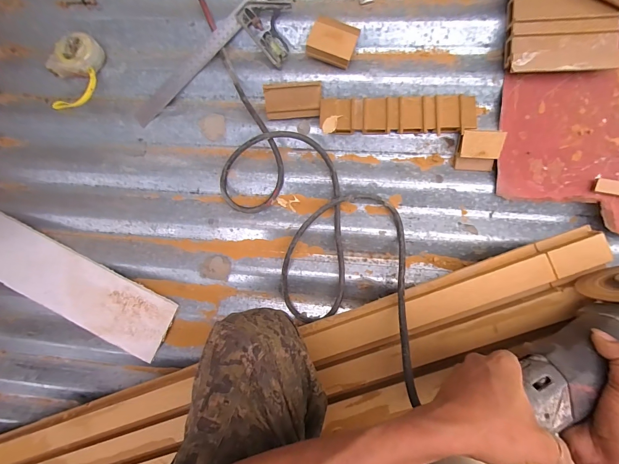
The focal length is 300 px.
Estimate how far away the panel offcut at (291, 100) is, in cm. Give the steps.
Edge pixels: (264, 102), (321, 98)
Real span ≈ 8.5 cm
Apparent span = √((321 - 264)² + (102 - 98)²) = 57 px
Depth = focal length · real span / apparent span = 300 · 8.5 / 57 = 44.7 cm
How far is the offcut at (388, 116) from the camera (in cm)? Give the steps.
Edge pixels: (318, 117), (477, 113)
Real span ≈ 22.9 cm
Apparent span = √((477 - 318)² + (117 - 113)²) = 159 px
Depth = focal length · real span / apparent span = 300 · 22.9 / 159 = 43.2 cm
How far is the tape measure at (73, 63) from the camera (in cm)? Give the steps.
Edge pixels: (75, 32), (75, 107)
Real span ≈ 12.0 cm
Apparent span = 107 - 32 = 75 px
Depth = focal length · real span / apparent span = 300 · 12.0 / 75 = 48.0 cm
